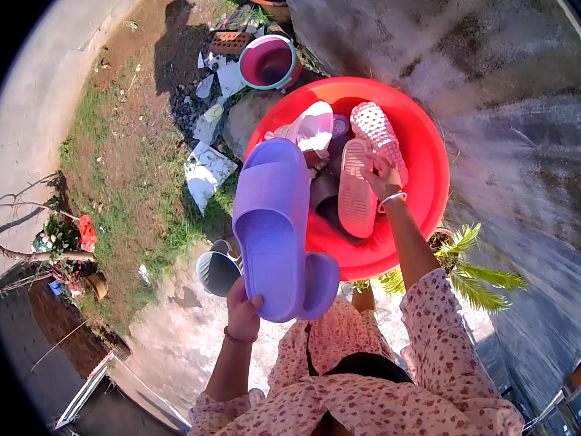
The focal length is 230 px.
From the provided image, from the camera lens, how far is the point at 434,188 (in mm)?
447

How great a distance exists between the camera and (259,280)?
12.67 inches

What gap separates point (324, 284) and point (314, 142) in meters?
0.434

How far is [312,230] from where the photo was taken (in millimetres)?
706

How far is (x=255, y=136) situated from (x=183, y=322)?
70.31 inches

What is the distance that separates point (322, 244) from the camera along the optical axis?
67.3 cm

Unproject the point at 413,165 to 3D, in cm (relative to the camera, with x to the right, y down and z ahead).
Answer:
(34.6, -15.1, 55.8)

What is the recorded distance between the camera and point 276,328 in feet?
4.841

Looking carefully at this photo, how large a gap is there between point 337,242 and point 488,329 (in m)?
1.879

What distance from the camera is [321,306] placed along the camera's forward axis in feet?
0.985

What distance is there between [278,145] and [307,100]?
12.68 inches

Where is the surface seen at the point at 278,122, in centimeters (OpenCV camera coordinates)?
(-3.6, -25.7, 57.0)

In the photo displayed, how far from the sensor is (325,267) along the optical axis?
1.046ft

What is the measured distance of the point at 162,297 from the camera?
1602 mm

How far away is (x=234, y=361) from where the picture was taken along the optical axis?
0.322 metres

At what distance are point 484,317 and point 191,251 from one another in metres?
2.332

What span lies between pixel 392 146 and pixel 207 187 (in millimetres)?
1005

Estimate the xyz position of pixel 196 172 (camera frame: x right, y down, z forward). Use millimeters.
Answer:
(-560, -260, 1220)
